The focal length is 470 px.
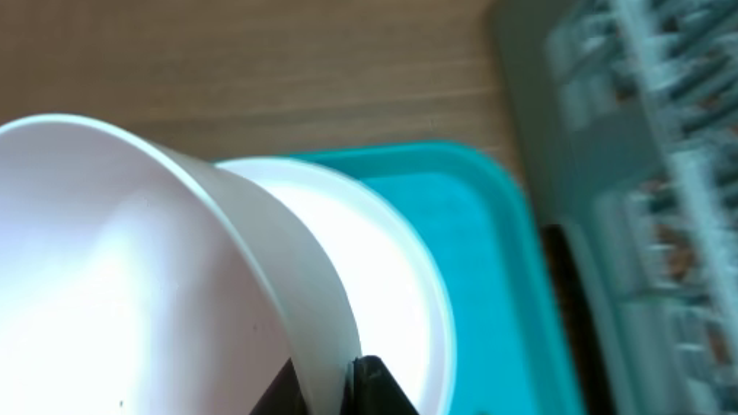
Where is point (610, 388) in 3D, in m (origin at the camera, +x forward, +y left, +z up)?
(0.239, -0.118, -0.089)

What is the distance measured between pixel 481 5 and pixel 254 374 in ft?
1.007

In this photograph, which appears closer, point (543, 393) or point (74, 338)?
point (74, 338)

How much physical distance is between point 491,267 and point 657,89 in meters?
0.121

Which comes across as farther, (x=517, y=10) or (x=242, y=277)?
(x=517, y=10)

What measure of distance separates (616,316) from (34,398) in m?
0.239

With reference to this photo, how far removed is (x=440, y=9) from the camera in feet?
1.103

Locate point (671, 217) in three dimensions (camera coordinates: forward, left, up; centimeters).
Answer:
(21.2, -13.1, -0.4)

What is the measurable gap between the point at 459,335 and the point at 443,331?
25 millimetres

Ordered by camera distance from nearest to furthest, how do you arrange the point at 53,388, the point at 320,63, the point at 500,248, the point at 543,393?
the point at 53,388 → the point at 543,393 → the point at 500,248 → the point at 320,63

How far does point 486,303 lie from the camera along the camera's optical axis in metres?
0.270

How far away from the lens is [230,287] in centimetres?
13.1

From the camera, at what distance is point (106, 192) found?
128 millimetres

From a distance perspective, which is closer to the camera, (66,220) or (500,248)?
(66,220)

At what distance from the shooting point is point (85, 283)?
13.6 cm

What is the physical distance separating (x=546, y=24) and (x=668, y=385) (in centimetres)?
19.5

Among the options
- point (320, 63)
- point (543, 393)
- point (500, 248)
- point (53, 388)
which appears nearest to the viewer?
point (53, 388)

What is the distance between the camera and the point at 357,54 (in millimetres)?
313

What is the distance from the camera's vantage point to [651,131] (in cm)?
21.7

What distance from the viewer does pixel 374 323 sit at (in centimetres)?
24.7

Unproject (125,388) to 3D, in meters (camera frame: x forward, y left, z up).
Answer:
(0.136, 0.072, -0.054)

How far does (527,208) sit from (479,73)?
0.099m

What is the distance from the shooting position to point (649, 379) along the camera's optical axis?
0.718ft
